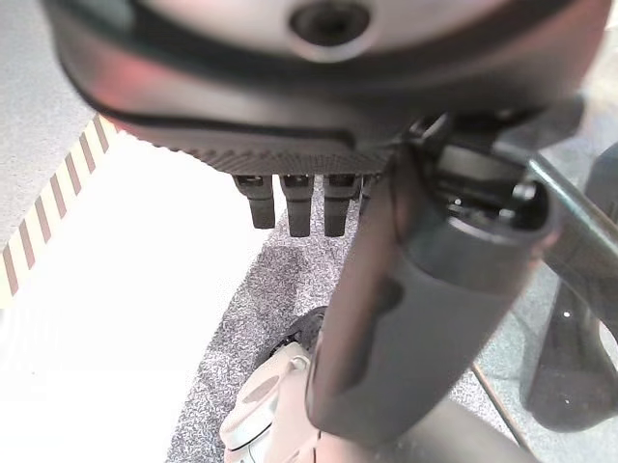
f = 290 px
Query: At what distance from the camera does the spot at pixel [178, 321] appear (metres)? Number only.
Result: 0.530
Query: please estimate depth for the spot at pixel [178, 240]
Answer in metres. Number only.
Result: 0.568
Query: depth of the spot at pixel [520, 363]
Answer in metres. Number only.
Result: 0.545
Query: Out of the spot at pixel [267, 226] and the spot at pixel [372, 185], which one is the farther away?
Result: spot at pixel [267, 226]
